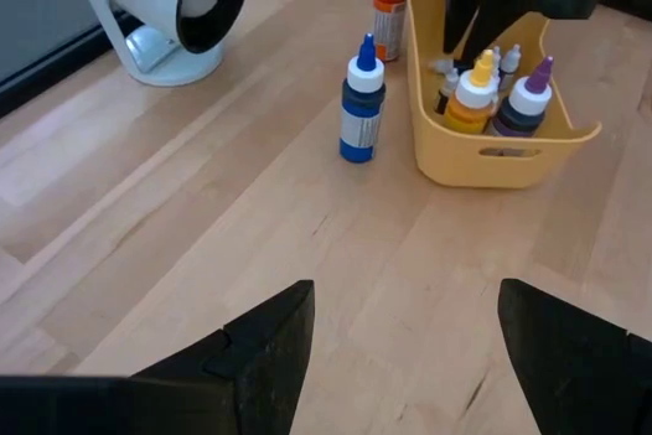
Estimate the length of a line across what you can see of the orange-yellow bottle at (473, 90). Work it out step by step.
True span ≈ 3.3 cm
Edges: (458, 84), (495, 101)
Span in the image = √((495 - 458)² + (101 - 84)²) = 41 px
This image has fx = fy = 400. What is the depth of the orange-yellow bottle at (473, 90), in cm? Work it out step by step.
Distance from the camera = focal length × true span / span in the image = 400 × 3.3 / 41 = 32.2 cm
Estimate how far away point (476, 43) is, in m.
0.373
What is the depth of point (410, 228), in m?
0.340
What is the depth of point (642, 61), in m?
0.484
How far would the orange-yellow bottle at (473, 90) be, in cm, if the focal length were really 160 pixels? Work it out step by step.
Distance from the camera = focal length × true span / span in the image = 160 × 3.3 / 41 = 12.9 cm
